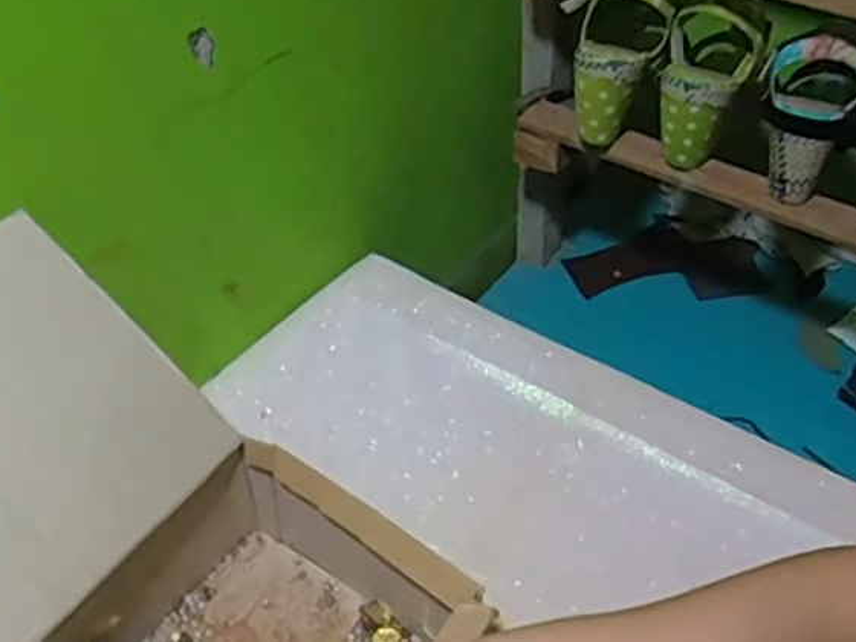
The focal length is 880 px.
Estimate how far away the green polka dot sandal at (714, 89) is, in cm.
77.3
